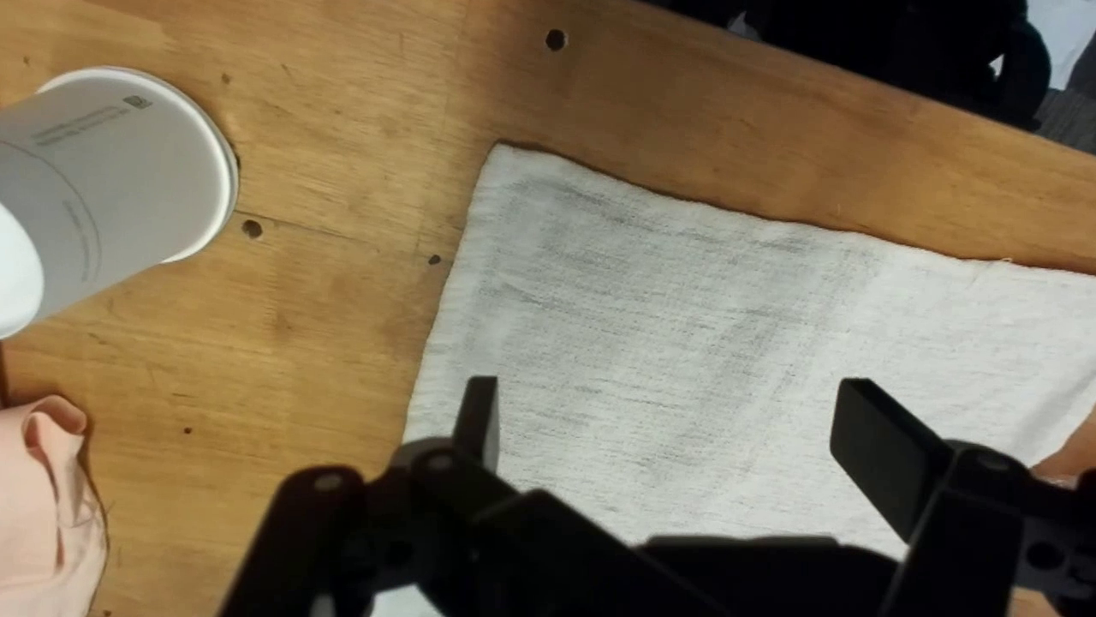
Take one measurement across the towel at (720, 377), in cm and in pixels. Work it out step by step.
Actual span ≈ 38.9 cm
Edge pixels: (437, 314), (1053, 452)
Span in the image = sqrt((1053 - 437)^2 + (452 - 314)^2) = 631 px
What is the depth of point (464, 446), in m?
0.123
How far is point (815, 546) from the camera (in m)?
0.097
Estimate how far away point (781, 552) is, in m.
0.095
